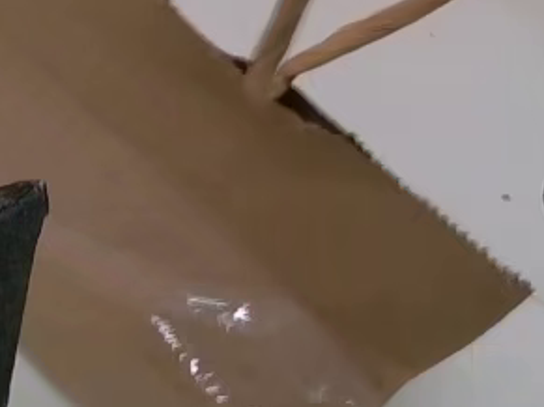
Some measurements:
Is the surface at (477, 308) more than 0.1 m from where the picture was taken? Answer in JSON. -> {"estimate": true}
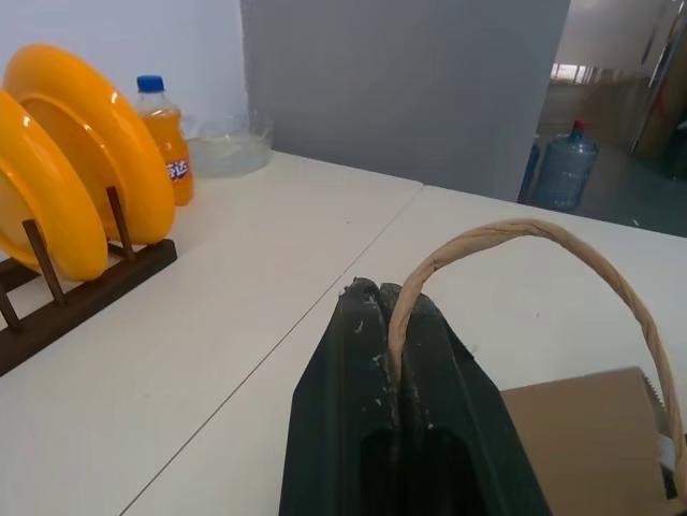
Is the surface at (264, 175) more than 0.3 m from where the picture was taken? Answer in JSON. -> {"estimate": true}
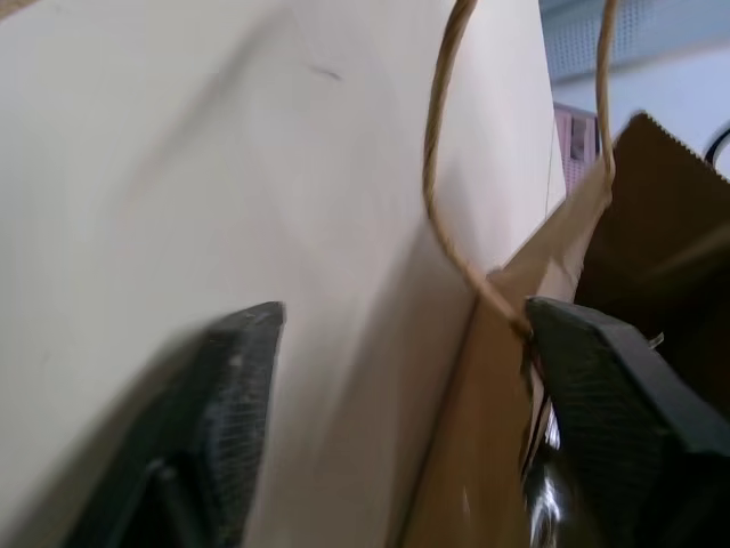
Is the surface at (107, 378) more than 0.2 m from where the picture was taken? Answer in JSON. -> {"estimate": false}
